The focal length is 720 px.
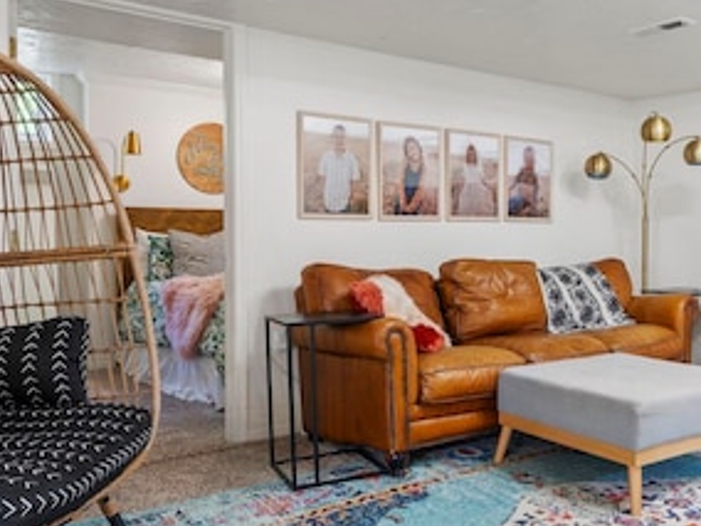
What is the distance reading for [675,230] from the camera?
524 cm

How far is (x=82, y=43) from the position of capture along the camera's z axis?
17.0ft

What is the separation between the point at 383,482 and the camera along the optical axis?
3.15m

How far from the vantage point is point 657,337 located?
13.5ft

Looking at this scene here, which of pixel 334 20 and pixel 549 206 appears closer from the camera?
pixel 334 20

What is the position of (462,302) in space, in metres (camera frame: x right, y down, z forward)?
(0.65, 0.22, 4.04)

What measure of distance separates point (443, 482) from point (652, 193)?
3399 mm

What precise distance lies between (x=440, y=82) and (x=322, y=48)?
34.1 inches

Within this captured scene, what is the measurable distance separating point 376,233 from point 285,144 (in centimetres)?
78

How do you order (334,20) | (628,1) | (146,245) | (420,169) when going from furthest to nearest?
(146,245) > (420,169) > (334,20) > (628,1)

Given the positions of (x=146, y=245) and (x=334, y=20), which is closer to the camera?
(x=334, y=20)

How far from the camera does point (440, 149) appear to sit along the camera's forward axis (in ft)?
15.0

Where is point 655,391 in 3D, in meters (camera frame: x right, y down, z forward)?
(1.21, 0.51, 2.72)

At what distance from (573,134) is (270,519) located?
12.0 feet

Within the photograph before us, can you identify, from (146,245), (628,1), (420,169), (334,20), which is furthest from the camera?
(146,245)

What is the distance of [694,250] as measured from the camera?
201 inches

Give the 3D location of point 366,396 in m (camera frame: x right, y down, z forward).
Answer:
(0.09, 0.60, 3.34)

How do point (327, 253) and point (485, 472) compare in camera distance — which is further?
point (327, 253)

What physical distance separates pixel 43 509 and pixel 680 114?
491cm

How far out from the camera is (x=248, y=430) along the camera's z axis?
396 centimetres

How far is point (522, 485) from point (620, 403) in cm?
60

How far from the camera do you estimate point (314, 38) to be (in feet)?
13.4

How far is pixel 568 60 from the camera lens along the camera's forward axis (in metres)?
4.35
